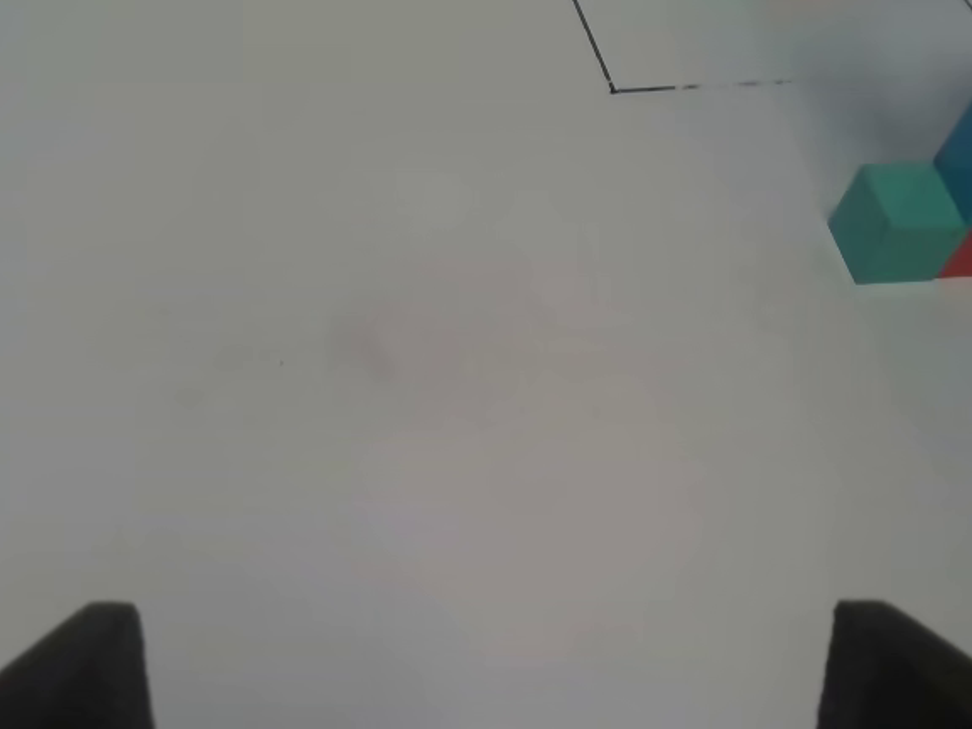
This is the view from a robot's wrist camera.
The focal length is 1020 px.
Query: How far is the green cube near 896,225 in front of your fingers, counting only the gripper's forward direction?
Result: 340 mm
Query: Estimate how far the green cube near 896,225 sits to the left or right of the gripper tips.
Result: right 186 mm
